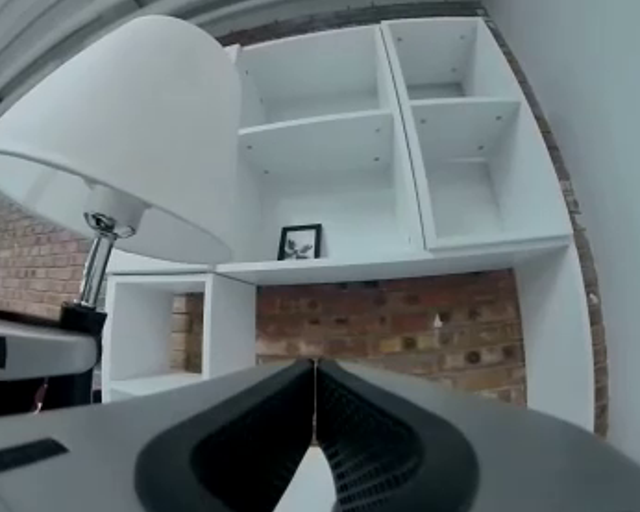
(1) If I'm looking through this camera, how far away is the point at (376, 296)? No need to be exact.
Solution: 76 centimeters
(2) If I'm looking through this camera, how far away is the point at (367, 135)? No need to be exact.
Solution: 62 centimeters
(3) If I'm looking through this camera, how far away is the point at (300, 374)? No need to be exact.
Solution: 10 centimeters
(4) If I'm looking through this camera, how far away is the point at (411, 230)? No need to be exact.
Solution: 50 centimeters
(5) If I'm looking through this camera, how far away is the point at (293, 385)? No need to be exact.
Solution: 10 centimeters
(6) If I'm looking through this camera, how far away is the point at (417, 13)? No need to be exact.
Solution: 98 centimeters
